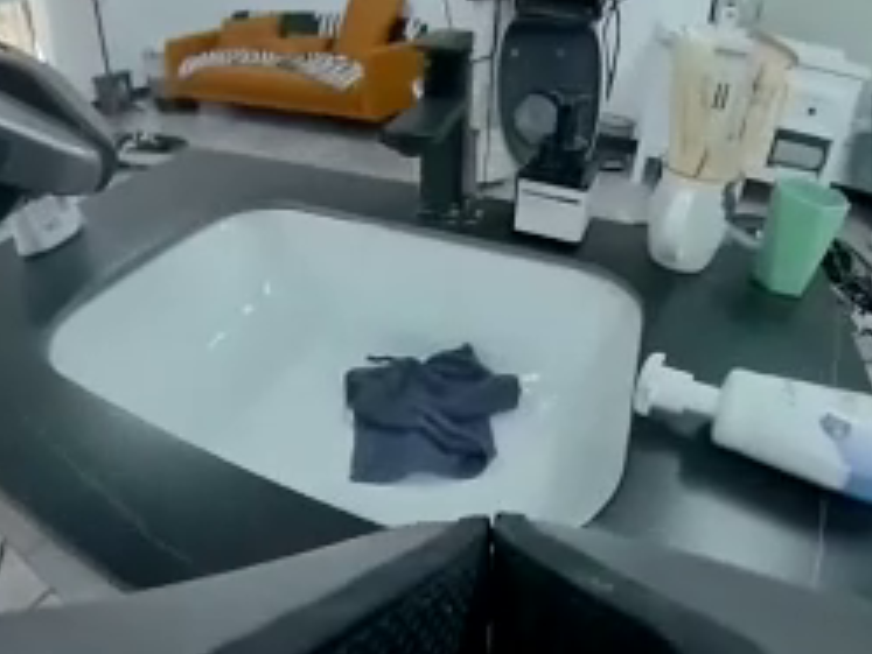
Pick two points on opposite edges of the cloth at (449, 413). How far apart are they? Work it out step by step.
Actual span ≈ 14.7 cm
Endpoints: (354, 421), (511, 408)
Span in pixels = sqrt((511 - 354)^2 + (421 - 408)^2) = 158 px
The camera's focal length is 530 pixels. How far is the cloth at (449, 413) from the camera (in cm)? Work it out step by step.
Distance = focal length * actual span / span in pixels = 530 * 14.7 / 158 = 49.3 cm
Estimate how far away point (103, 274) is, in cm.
40.8
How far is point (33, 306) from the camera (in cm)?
35.7
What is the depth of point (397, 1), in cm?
301.5
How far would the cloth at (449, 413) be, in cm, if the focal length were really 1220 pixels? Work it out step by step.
Distance = focal length * actual span / span in pixels = 1220 * 14.7 / 158 = 113.5 cm
